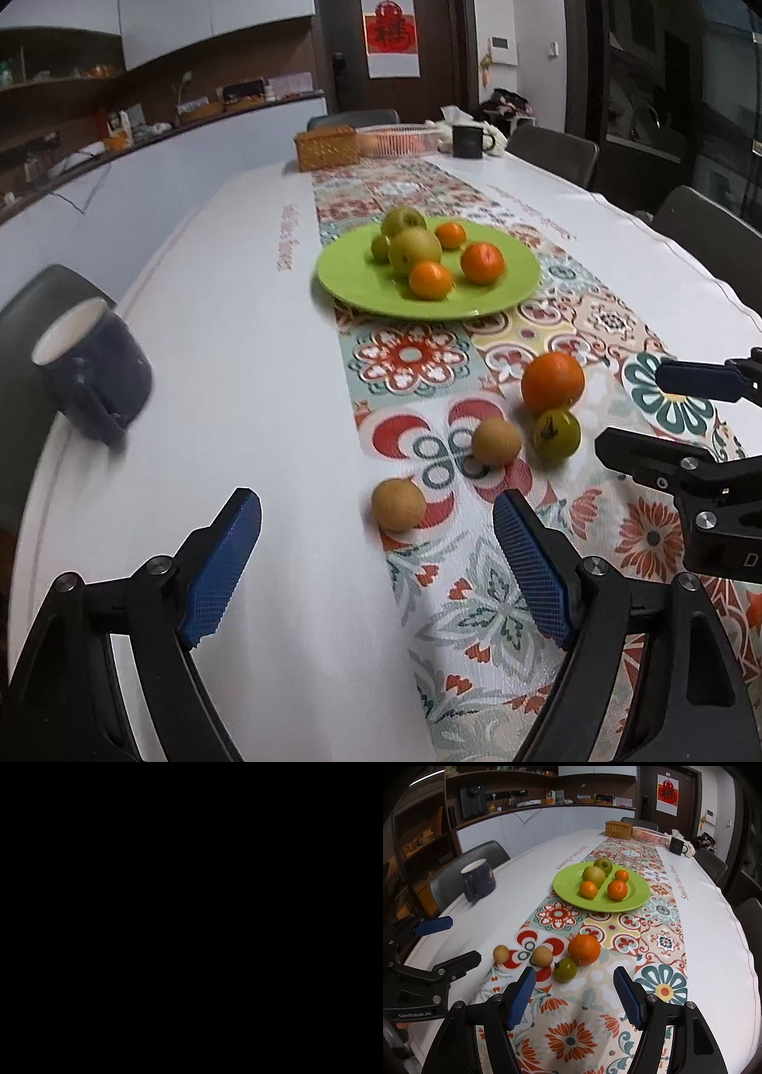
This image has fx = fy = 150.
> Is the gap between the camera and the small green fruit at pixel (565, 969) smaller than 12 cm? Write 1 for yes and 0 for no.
0
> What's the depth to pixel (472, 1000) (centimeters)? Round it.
15 cm, roughly.
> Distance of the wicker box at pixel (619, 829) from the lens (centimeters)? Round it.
Its depth is about 69 cm.
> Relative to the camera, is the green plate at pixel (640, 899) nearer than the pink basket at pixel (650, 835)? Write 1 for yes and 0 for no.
1
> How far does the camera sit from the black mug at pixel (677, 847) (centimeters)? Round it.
Close to 59 cm.
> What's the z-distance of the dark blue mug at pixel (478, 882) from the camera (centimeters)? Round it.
I'd say 29 cm.
